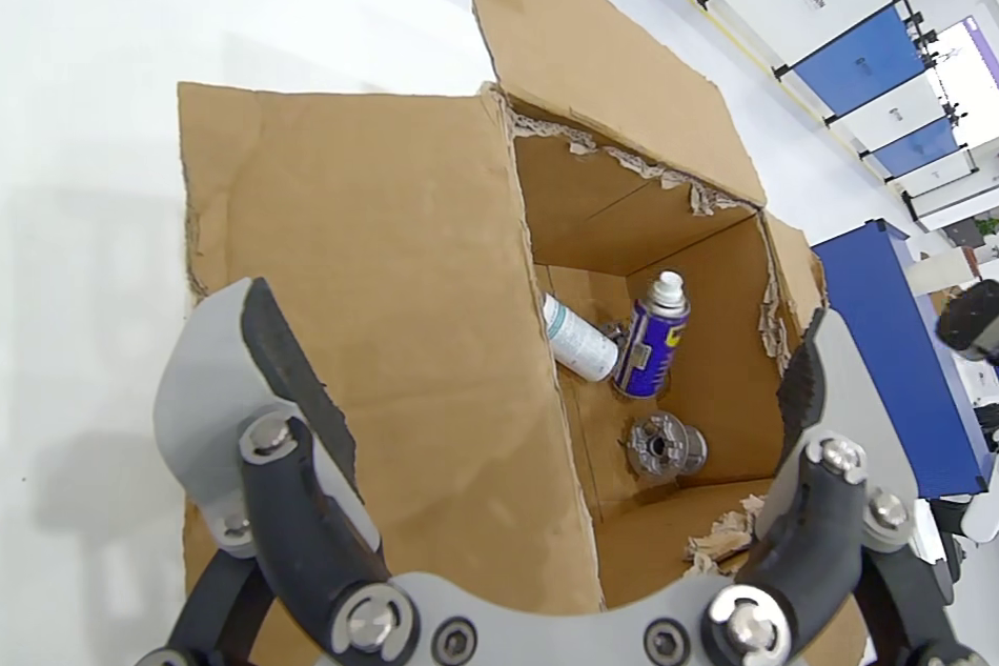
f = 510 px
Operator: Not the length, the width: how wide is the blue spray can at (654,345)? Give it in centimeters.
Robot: roughly 4.2 cm
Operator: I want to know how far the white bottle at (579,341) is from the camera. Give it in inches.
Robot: The white bottle at (579,341) sits about 15.4 in away.
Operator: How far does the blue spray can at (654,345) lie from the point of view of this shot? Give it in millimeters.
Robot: 415 mm or so.
